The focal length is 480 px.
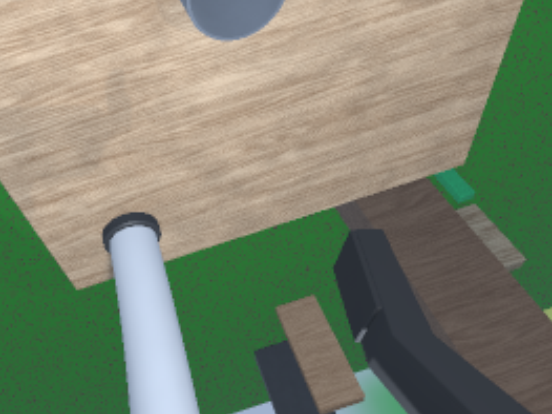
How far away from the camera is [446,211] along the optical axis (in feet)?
7.161

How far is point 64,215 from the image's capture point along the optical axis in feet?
2.081

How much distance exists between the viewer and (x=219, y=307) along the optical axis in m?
2.892

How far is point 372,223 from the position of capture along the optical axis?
2.149 meters

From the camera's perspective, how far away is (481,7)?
2.134 ft

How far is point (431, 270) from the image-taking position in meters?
2.025
